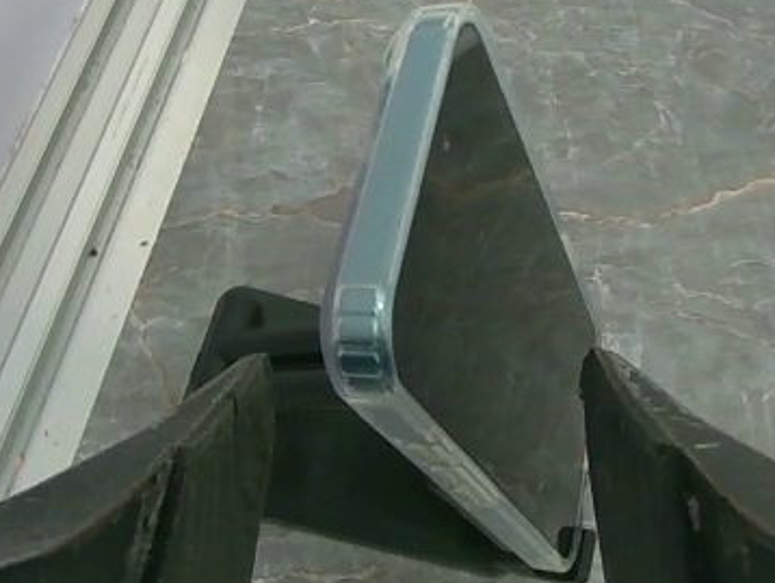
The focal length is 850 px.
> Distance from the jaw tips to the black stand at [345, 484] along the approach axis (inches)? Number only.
1.2
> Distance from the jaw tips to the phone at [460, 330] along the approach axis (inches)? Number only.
0.2
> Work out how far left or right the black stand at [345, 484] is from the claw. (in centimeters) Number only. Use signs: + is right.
-2.7
